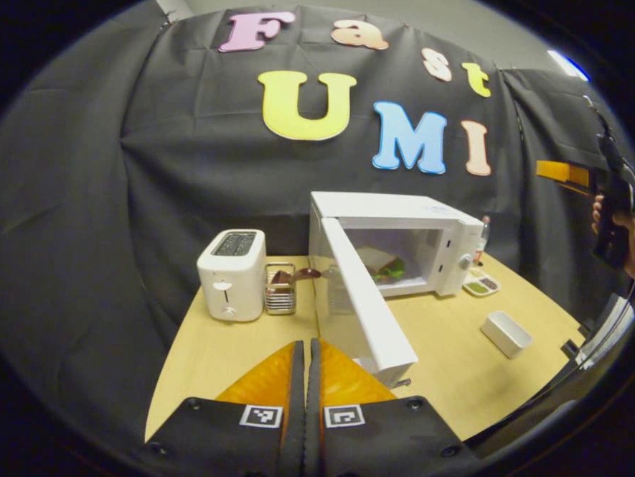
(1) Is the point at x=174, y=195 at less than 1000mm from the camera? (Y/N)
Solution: Y.
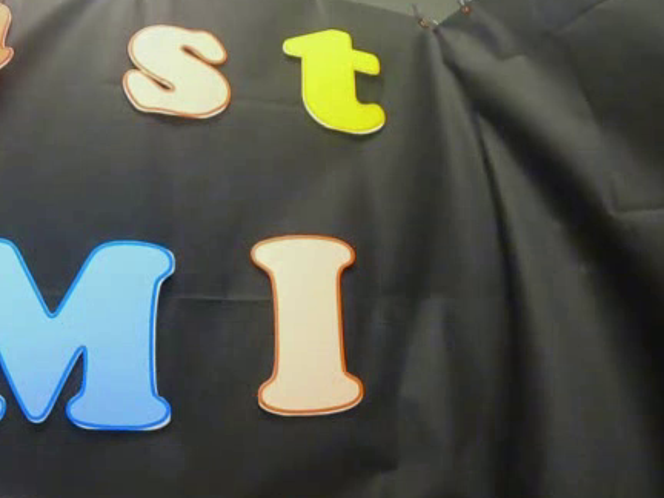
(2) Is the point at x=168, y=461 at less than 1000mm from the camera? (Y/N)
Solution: Y.
